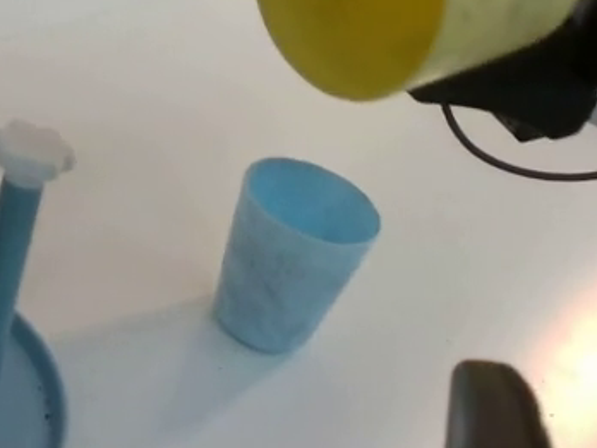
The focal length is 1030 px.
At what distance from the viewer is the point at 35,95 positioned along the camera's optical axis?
0.751 metres

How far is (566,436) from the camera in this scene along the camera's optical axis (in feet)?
2.057

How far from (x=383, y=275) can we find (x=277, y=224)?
17.5cm

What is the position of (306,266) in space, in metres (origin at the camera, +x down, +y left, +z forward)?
(0.023, -0.004, 0.552)

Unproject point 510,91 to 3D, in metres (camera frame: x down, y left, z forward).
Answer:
(-0.045, -0.072, 0.355)

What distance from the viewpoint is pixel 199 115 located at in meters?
0.811

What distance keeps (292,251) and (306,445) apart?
0.329 ft

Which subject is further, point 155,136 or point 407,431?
point 155,136

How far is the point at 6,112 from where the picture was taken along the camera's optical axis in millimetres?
717

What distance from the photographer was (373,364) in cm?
61.9

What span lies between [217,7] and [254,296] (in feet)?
1.672

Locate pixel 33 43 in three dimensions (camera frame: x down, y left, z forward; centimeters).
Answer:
(-14.4, 21.2, 81.8)

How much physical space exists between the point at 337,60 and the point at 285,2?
25 millimetres

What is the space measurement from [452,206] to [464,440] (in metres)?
0.738

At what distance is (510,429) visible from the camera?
0.095 meters

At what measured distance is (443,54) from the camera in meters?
0.292

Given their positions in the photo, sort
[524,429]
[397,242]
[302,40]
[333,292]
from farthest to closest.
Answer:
[397,242] > [333,292] > [302,40] > [524,429]

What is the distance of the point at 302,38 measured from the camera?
0.312m

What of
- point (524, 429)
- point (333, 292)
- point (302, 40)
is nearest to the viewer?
point (524, 429)

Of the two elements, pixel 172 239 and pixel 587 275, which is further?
pixel 587 275

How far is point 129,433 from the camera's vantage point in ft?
1.667

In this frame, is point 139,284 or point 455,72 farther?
point 139,284

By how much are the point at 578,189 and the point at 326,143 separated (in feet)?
0.803
